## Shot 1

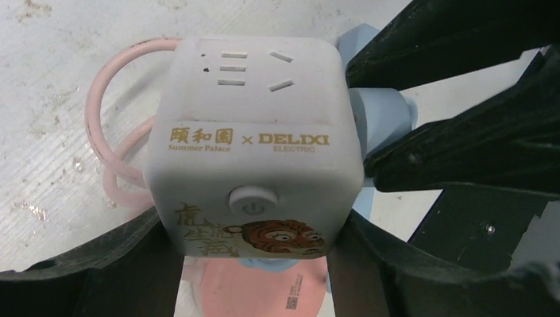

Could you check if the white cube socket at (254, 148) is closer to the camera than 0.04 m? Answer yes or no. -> No
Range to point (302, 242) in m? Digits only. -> 0.108
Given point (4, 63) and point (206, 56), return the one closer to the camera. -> point (206, 56)
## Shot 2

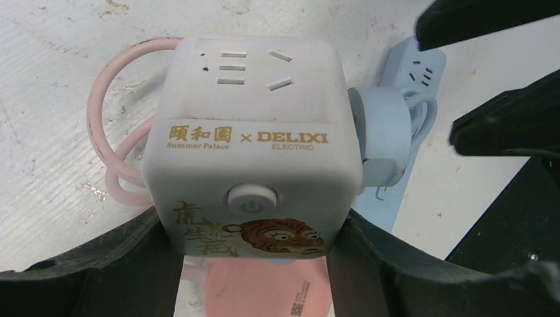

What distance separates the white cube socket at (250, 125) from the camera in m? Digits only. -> 0.087
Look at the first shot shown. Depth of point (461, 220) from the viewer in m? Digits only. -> 0.372
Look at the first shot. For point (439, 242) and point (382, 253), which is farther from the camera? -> point (439, 242)
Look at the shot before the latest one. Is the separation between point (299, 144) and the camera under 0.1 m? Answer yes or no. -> Yes
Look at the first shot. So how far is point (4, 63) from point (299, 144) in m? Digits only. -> 0.229
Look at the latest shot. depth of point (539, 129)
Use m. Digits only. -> 0.116
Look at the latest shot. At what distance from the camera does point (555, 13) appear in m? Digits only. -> 0.153
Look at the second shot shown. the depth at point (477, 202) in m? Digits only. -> 0.356
